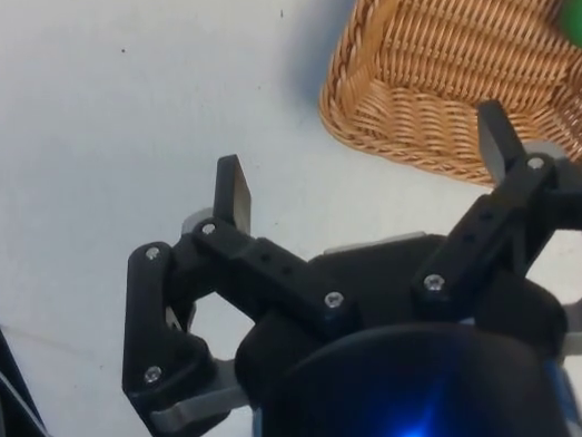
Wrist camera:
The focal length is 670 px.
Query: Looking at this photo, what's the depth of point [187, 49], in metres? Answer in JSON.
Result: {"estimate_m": 0.475}
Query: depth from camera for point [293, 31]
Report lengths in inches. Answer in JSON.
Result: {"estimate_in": 18.3}
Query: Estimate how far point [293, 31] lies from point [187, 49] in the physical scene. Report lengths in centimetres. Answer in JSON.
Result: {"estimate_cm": 7.5}
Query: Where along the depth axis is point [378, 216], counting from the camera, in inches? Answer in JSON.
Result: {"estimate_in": 22.4}
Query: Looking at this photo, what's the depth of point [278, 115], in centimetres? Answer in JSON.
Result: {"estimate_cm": 50.7}
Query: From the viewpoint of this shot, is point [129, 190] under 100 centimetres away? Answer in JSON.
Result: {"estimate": true}
